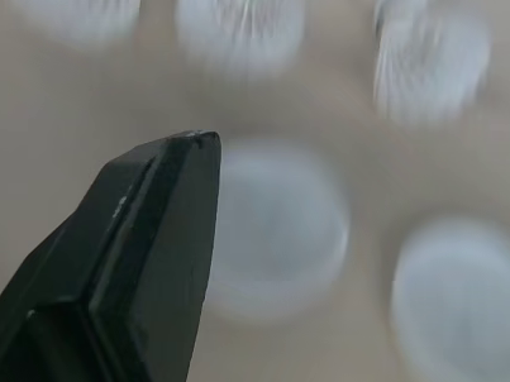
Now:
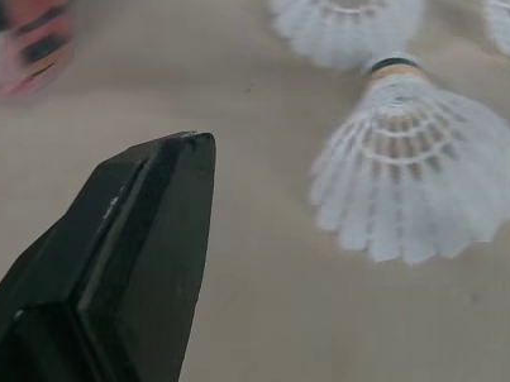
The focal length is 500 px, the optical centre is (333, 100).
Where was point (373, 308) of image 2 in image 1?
[56, 69]
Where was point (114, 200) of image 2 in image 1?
on the gripper
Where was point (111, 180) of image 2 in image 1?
on the gripper
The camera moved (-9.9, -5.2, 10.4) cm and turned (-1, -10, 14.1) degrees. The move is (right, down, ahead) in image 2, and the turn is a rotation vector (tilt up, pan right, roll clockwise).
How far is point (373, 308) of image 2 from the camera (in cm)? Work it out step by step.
In image 1: (56, 69)
Lens distortion: small
With the camera's turn undone = (56, 69) rotated by (1, 10, -14.1) degrees = (160, 116)
Parallax in x = 160 - 373 = -213 px
Pixels from centre = 160 - 333 = -173 px
Depth = (focal length · move right - pixels from centre · move ahead) / parallax = (500 · (-9.9) - (-173) · 10.4) / (-213) = (-4950 - (-1799.2)) / (-213) = -3150.8 / (-213) = 14.8 cm
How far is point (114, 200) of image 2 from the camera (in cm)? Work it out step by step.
In image 1: it moves with the camera, so can't triangulate
Depth ≈ 6.6 cm
